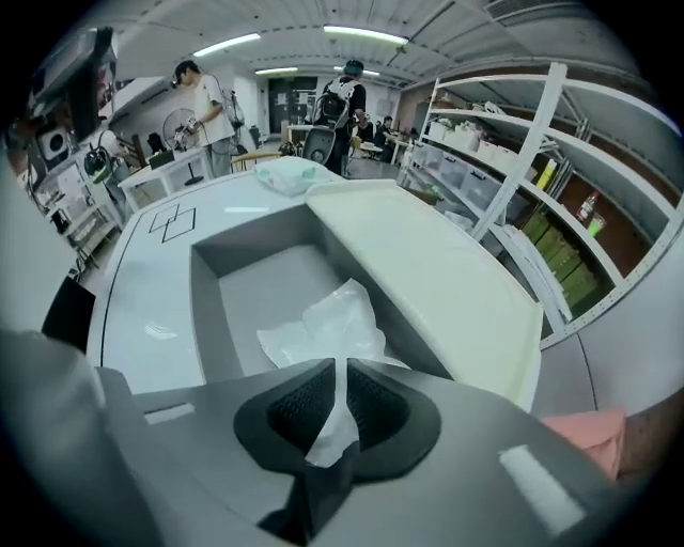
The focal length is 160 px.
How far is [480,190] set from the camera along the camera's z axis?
108.1 cm

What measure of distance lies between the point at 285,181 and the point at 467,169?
1.808 meters

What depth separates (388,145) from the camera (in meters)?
3.205

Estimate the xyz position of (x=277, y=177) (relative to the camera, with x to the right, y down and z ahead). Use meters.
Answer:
(-0.142, -0.220, 0.315)

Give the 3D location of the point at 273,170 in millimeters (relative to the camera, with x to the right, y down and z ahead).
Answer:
(-162, -253, 329)

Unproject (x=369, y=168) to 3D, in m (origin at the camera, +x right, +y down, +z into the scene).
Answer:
(0.211, -0.814, 1.076)

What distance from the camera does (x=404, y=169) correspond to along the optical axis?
121.8 centimetres

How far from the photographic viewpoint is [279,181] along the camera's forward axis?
0.310m

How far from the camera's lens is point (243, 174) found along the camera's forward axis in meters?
0.385

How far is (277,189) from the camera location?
1.015 feet

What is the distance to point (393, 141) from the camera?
2.972 meters

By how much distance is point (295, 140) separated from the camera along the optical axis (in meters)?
2.910

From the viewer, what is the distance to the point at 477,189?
3.652 feet
